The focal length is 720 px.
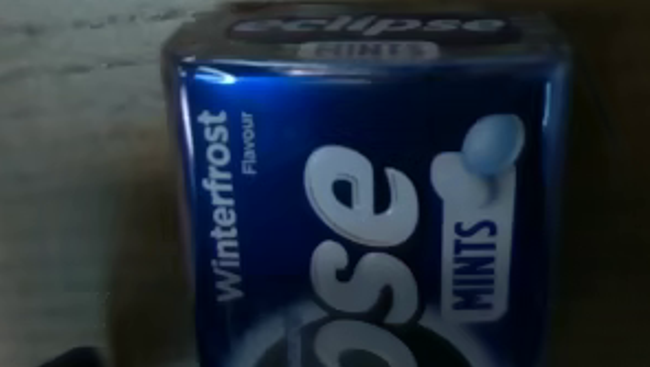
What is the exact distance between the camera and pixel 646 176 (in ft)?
0.300

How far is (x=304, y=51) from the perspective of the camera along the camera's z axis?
6.9 centimetres

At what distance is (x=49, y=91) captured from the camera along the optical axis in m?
0.093

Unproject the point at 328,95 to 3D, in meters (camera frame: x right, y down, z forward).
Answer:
(0.000, -0.008, 0.067)

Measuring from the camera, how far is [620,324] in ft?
0.330

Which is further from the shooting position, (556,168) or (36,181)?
(36,181)

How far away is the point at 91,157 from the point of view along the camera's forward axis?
9.6cm

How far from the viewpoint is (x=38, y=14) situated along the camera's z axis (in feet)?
0.292

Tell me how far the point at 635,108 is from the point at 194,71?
2.18 inches

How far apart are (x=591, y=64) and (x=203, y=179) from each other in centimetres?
4.9

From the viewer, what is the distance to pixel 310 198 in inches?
2.79

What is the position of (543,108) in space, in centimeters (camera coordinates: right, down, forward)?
(2.1, -0.7, 6.6)

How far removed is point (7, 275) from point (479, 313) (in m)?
0.064

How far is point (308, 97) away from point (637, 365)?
70mm

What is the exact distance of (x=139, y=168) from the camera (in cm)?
9.6

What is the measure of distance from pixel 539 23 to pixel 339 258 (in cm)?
3.5

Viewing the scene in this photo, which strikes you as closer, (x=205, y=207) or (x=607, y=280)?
(x=205, y=207)

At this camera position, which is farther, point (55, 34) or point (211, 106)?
point (55, 34)

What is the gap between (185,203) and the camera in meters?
0.074

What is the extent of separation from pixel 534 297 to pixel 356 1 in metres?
0.040

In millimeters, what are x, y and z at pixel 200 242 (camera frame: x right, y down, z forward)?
(-12, 6, 75)
